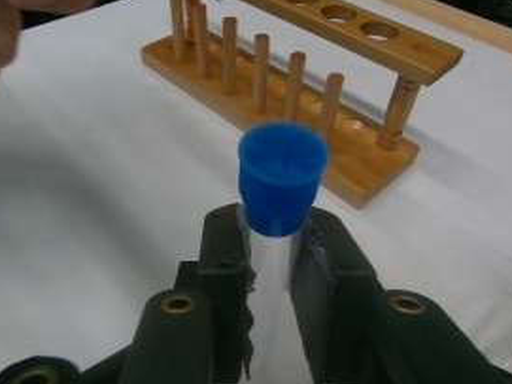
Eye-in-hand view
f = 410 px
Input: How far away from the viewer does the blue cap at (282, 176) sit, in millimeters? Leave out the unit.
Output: 60
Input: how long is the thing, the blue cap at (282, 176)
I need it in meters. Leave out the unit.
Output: 0.020
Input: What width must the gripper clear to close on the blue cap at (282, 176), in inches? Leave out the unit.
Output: 0.5
